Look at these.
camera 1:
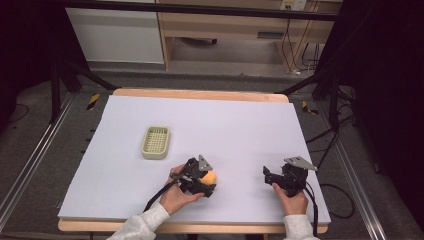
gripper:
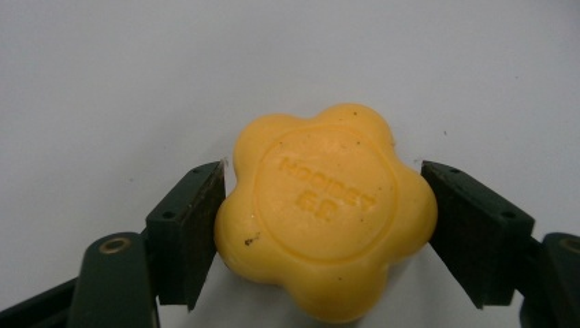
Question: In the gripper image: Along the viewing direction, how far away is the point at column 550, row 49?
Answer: Close to 14.0 centimetres.

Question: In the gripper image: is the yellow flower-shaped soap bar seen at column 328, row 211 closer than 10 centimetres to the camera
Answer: yes

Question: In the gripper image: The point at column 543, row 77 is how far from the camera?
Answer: That's 13.5 centimetres.

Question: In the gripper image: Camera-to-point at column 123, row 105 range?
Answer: It's 13.3 centimetres away.

